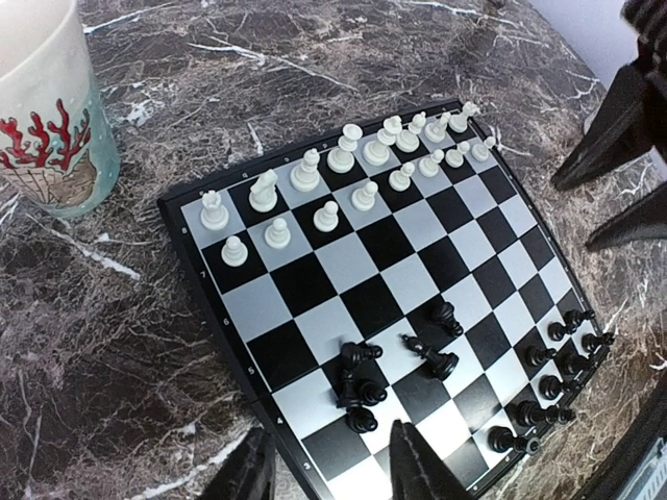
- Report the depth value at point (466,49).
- around 37.2 cm
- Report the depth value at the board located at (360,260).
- around 22.9 cm
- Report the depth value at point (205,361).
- around 20.5 cm
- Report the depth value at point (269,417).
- around 18.6 cm
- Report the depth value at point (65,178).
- around 17.2 cm
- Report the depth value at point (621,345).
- around 27.4 cm
